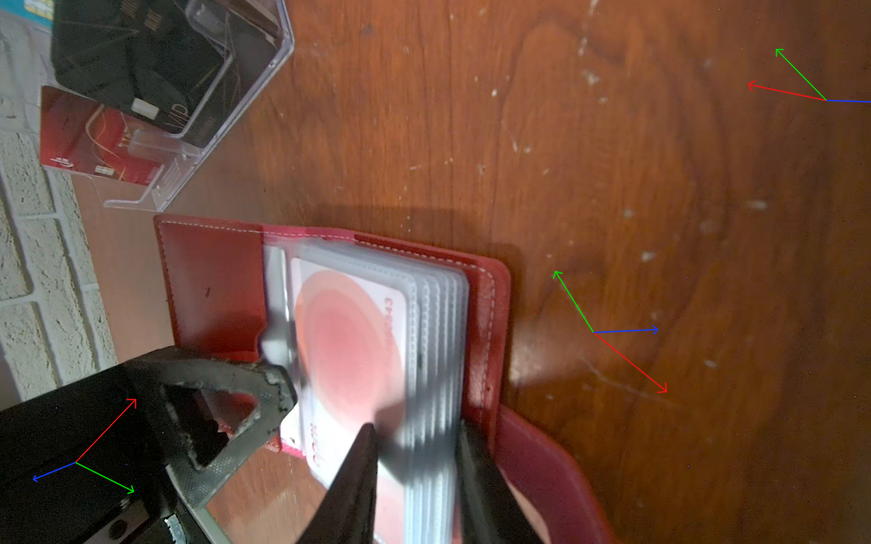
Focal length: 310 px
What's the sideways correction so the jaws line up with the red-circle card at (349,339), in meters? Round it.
left: 0.02 m
